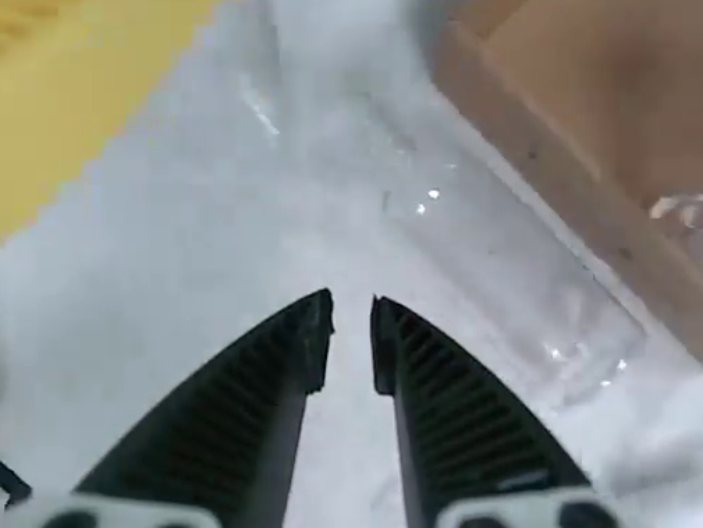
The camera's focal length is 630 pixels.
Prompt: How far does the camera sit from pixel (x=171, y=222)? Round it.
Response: 26 cm

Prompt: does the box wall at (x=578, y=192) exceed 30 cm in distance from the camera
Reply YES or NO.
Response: NO

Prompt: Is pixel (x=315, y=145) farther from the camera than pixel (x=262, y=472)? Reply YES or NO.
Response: YES

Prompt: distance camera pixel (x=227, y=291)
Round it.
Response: 26 cm

